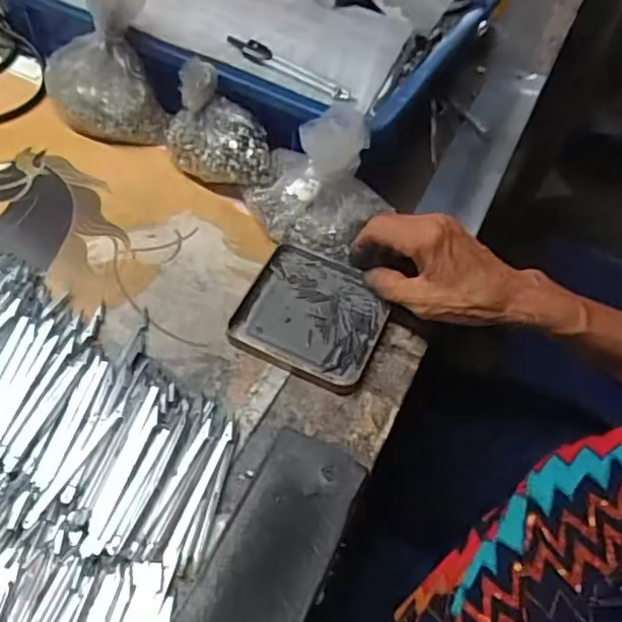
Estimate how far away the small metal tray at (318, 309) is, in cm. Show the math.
Endpoints: (250, 286), (377, 344)
Physical span ≈ 10.0 cm
Apparent span = √((377 − 250)² + (344 − 286)²) = 140 px
Focal length ≈ 620 px
Depth = focal length × physical span ÷ apparent span = 620 × 10.0 ÷ 140 = 44.3 cm
